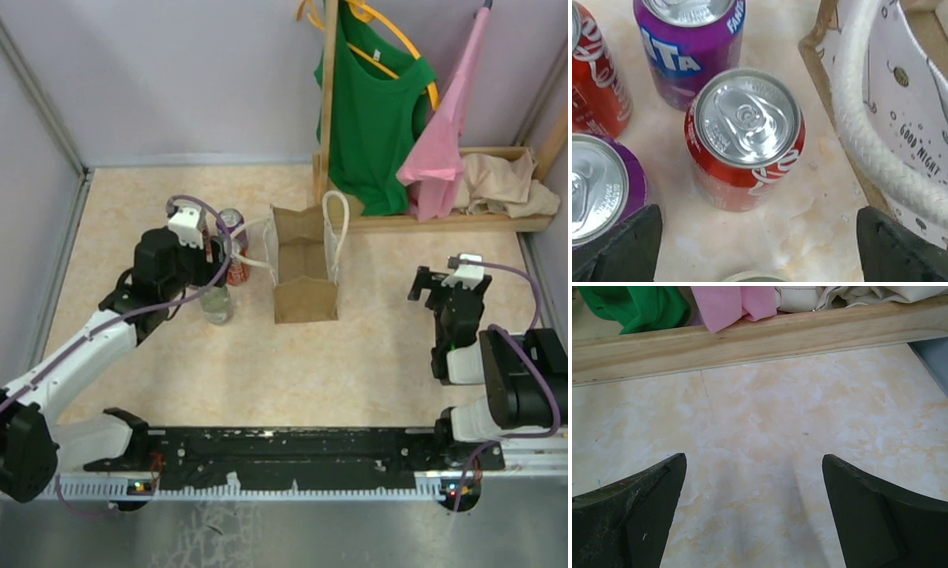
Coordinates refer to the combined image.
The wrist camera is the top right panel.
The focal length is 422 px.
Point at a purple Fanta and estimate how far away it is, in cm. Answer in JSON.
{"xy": [689, 11], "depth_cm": 22.8}
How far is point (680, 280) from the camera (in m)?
0.30
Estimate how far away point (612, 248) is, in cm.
10.4
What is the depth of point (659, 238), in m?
0.15
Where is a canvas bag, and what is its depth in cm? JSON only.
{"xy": [946, 43], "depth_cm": 36.8}
